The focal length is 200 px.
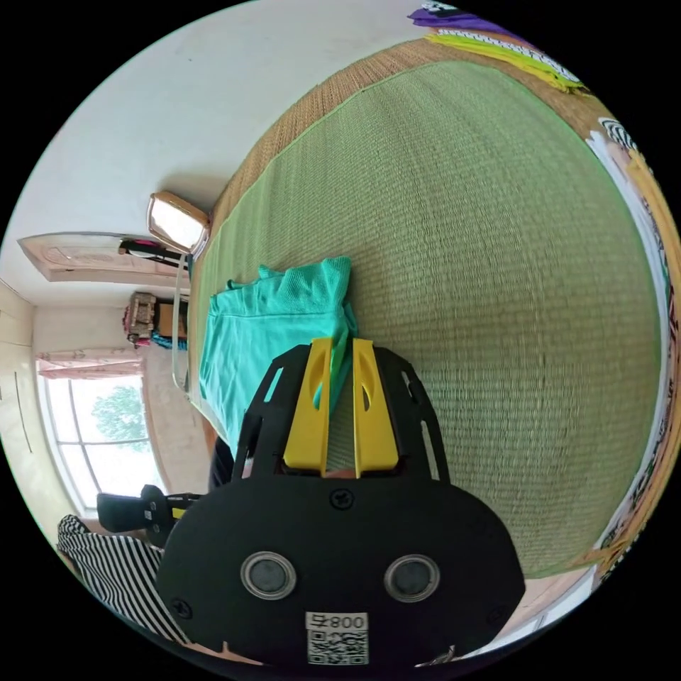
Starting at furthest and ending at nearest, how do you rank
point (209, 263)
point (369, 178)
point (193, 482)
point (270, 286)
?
point (193, 482), point (209, 263), point (270, 286), point (369, 178)

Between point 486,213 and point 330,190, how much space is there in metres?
0.198

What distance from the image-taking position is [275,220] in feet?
1.001

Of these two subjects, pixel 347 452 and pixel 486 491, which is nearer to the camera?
pixel 486 491

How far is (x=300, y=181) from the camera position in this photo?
265mm

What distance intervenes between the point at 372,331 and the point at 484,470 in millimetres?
152

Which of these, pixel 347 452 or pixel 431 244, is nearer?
pixel 431 244

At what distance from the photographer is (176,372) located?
2.845 feet

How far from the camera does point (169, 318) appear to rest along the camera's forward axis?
69.54 inches

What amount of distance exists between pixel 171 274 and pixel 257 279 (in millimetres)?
1990

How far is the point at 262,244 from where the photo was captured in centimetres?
33.4

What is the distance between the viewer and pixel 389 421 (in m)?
0.072

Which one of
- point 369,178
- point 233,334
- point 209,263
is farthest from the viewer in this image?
point 209,263

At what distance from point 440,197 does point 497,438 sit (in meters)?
0.199

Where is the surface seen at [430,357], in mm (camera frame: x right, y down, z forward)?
(68, 9, 145)

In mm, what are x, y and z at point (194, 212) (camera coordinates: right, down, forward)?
(-659, -591, 608)

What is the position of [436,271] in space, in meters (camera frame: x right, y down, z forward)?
(0.074, -0.059, 0.140)

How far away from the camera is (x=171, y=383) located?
2.210 meters

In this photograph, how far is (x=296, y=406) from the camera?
0.076m

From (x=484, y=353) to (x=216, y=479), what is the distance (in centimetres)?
67.6

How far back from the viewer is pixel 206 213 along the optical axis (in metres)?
0.685

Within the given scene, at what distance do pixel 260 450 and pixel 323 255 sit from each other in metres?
0.218

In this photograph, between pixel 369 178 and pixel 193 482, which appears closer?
pixel 369 178
